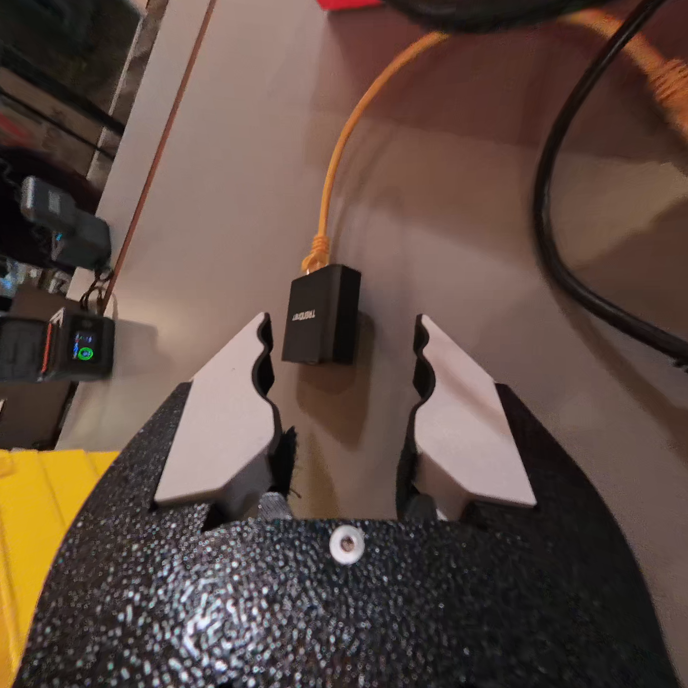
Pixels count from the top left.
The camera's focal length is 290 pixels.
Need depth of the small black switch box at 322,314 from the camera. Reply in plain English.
6.1 inches.

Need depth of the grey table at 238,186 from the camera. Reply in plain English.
10.5 inches.

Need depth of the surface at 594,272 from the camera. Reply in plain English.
4.7 inches.

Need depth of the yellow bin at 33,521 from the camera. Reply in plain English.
6.1 inches.

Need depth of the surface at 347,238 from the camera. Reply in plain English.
7.5 inches.

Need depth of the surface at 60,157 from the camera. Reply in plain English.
105.5 inches.

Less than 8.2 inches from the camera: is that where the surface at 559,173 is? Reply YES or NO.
YES.

